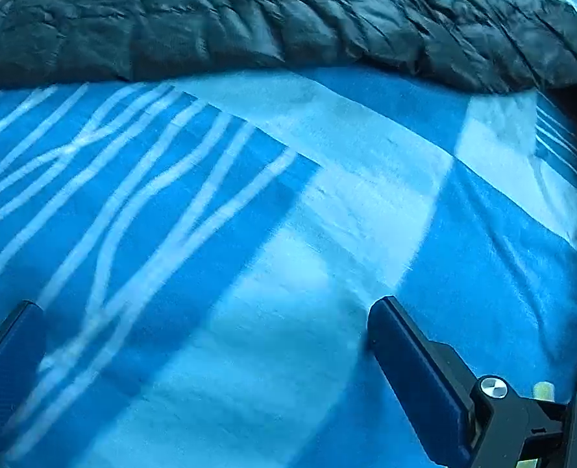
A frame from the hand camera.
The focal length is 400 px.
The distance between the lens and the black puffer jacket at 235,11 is 173 millimeters.
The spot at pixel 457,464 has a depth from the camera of 67 millimeters.
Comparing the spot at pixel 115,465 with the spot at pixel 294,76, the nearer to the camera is the spot at pixel 115,465.
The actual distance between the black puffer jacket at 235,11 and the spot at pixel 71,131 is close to 99 millimeters.
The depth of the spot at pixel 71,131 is 137 millimeters.
